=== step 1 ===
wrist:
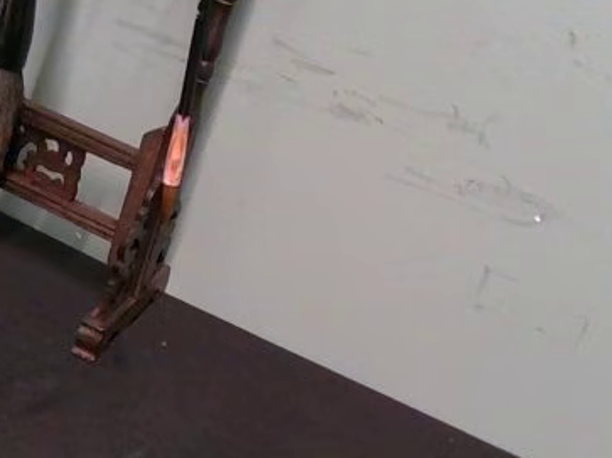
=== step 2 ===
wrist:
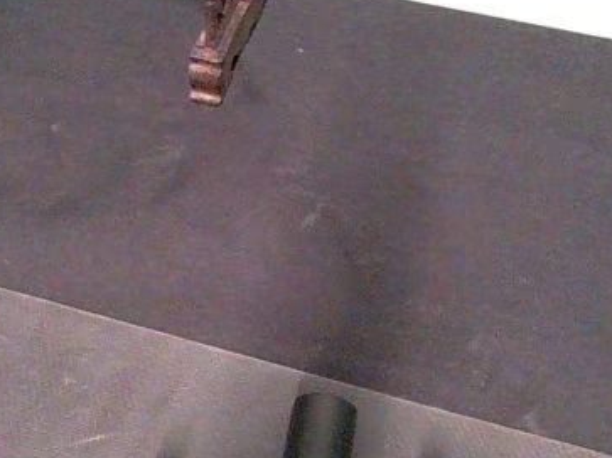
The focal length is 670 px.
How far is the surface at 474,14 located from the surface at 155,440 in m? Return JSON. {"result_m": 0.249}
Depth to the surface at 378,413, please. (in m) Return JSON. {"result_m": 0.207}
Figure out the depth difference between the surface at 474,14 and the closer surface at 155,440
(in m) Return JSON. {"result_m": 0.134}
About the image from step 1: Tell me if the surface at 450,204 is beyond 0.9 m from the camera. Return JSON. {"result": false}
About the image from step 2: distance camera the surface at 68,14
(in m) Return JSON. {"result_m": 0.317}
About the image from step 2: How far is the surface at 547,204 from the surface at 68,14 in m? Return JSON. {"result_m": 0.233}
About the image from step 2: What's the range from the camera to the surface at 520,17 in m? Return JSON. {"result_m": 0.327}
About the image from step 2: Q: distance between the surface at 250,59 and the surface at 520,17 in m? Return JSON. {"result_m": 0.131}
